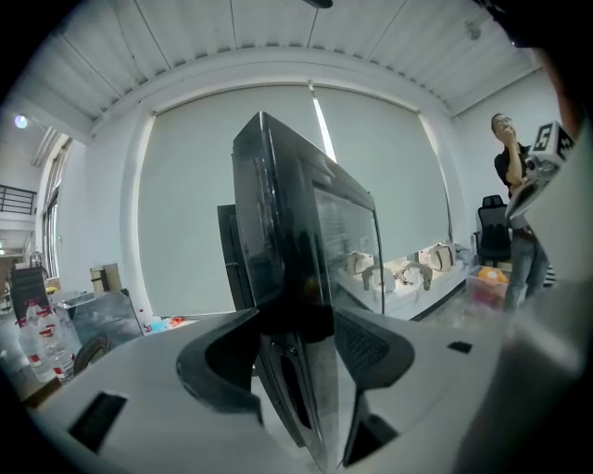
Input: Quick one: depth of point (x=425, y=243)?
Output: ~1.272m.
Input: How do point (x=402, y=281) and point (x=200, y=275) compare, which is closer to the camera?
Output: Point (x=200, y=275).
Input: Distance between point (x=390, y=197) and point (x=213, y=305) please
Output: ~1.881m.
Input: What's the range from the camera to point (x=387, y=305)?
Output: ~0.930m.
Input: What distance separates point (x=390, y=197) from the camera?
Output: ~1.198m.
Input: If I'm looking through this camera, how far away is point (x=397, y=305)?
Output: ~0.940m.
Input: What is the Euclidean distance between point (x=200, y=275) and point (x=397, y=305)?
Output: ~1.625m.
